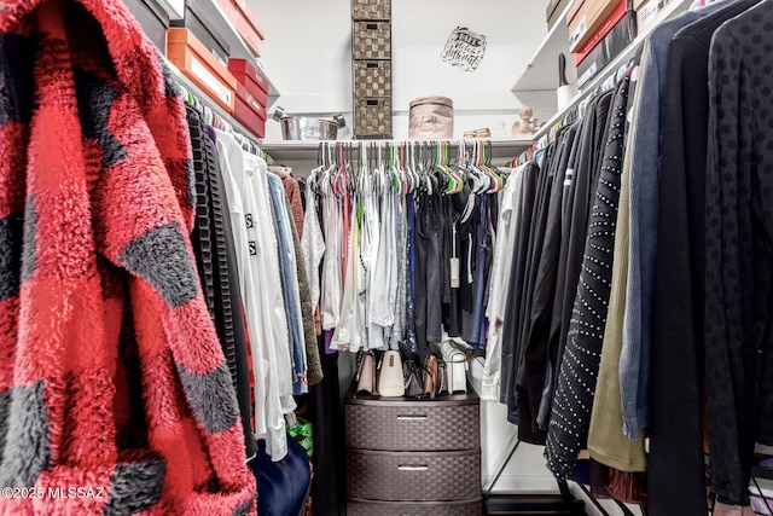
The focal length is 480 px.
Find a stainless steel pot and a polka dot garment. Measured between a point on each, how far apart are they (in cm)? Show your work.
Stainless steel pot: pixel (308, 127), depth ≈ 188.0 cm
Polka dot garment: pixel (588, 309), depth ≈ 90.5 cm
Gap across the image ≈ 92.4 cm
Depth gap = 188.0 − 90.5 = 97.5 cm
Total distance = √(gap across the image² + depth gap²) = √(92.4² + 97.5²) = 134.3 cm
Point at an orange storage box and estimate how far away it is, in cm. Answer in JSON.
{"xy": [201, 67], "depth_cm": 131.5}
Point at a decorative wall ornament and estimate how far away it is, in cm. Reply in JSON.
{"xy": [464, 48], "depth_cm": 214.2}
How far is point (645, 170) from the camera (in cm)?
83.5
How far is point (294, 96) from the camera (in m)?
2.151
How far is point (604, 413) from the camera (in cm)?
84.4
